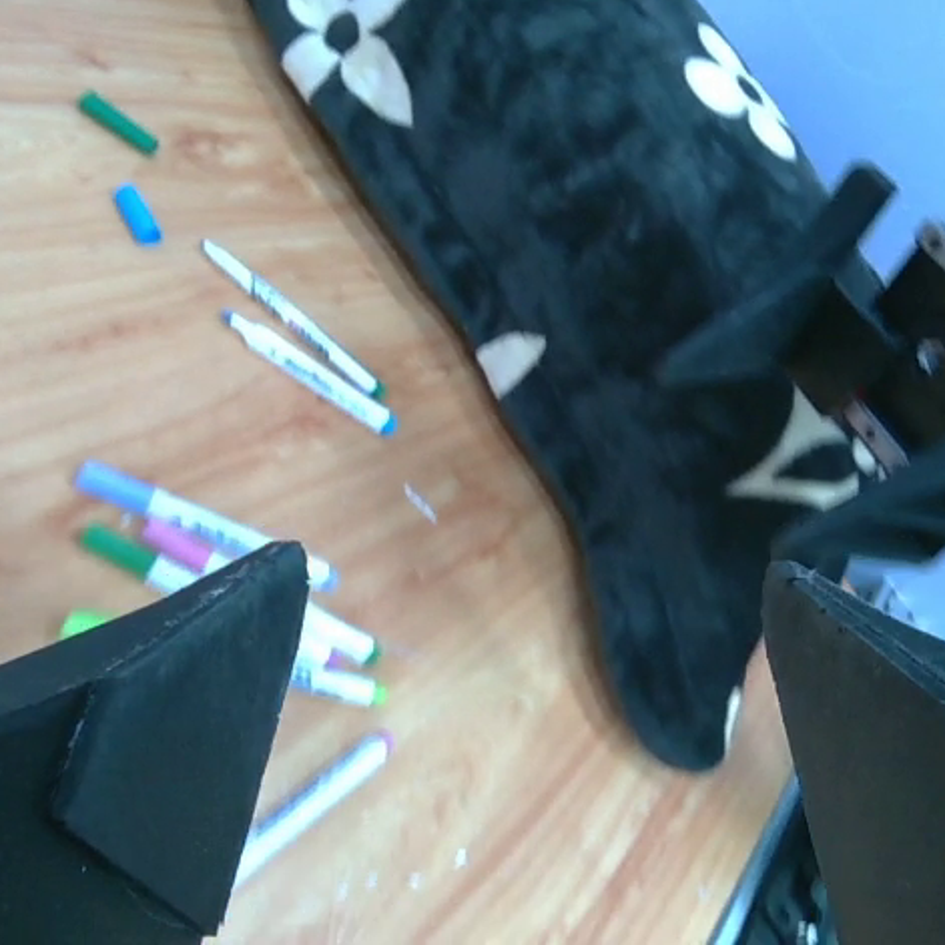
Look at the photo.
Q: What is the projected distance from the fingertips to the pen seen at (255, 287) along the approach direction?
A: To be level with the pen seen at (255, 287), the gripper must still advance 27.8 centimeters.
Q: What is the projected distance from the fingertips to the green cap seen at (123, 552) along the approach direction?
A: To be level with the green cap seen at (123, 552), the gripper must still advance 10.0 centimeters.
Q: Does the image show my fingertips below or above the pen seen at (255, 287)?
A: The fingertips appear below the pen seen at (255, 287) in the image.
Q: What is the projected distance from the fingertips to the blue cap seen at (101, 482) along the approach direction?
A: To be level with the blue cap seen at (101, 482), the gripper must still advance 12.7 centimeters.
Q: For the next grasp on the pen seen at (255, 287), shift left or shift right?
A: To center on the pen seen at (255, 287), the arm must translate left.
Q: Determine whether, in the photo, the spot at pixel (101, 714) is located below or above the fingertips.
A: In the photo, the spot at pixel (101, 714) is below the fingertips.
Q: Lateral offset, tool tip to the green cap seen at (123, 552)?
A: Lining my fingers up with the green cap seen at (123, 552) takes a sideways move of 17.6 centimeters to the left.
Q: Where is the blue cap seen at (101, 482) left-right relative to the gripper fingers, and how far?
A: The lateral shift required before the jaws line up with the blue cap seen at (101, 482) is 19.0 centimeters to the left.
